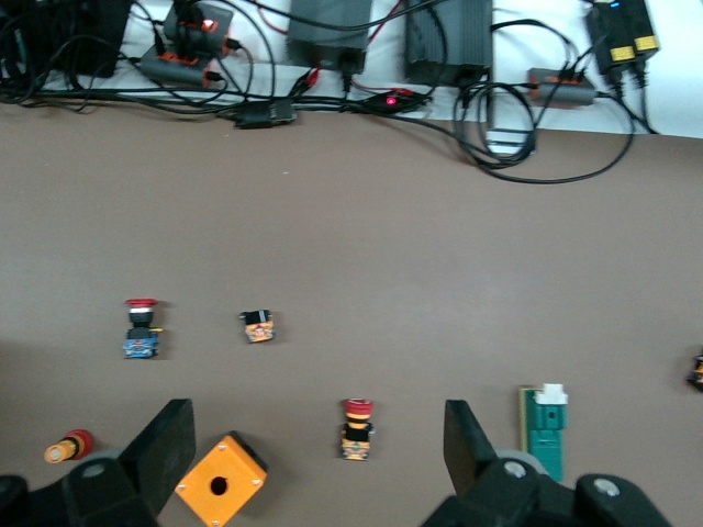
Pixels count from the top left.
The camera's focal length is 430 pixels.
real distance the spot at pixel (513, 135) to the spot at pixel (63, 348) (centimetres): 72.1
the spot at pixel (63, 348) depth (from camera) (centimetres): 57.1
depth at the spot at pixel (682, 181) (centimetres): 66.8
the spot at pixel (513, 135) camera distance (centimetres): 66.0
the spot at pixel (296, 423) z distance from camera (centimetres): 57.6
